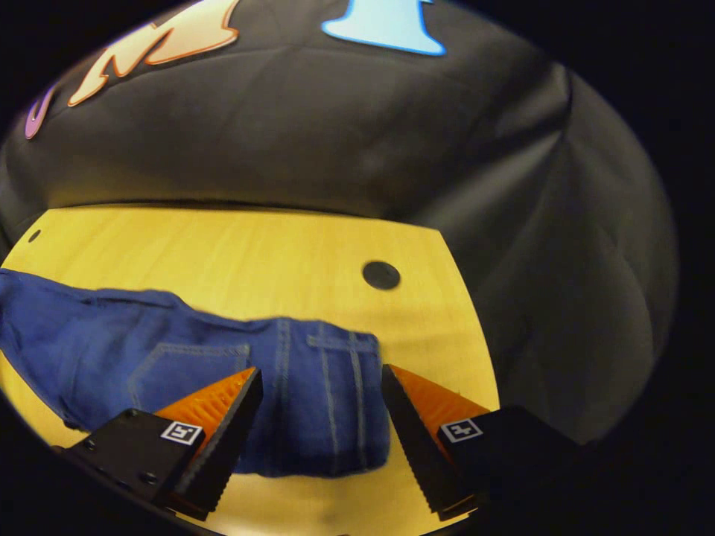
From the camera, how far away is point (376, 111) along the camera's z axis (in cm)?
25.5

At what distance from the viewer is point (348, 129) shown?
278mm

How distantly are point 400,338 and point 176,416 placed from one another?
24.0 cm

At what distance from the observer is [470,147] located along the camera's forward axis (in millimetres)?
310

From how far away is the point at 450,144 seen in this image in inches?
12.03

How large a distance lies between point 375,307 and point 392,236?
16.9 cm

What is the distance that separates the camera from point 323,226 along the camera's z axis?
0.381 m

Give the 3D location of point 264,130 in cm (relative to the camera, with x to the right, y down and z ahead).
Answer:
(-11.8, -21.5, 25.8)

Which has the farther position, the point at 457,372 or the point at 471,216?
the point at 471,216

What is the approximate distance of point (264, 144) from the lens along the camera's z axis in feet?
0.906

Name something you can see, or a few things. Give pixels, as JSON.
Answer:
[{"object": "jeans", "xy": [182, 365]}]

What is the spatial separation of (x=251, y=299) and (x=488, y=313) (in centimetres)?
52.5

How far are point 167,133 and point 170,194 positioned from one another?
0.462ft

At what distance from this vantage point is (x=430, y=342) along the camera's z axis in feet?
0.890

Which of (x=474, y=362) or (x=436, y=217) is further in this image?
(x=436, y=217)

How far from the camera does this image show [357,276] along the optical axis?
0.322 metres

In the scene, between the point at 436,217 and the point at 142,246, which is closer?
the point at 142,246

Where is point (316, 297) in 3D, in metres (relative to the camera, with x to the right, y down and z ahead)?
(-0.048, 0.040, 0.280)
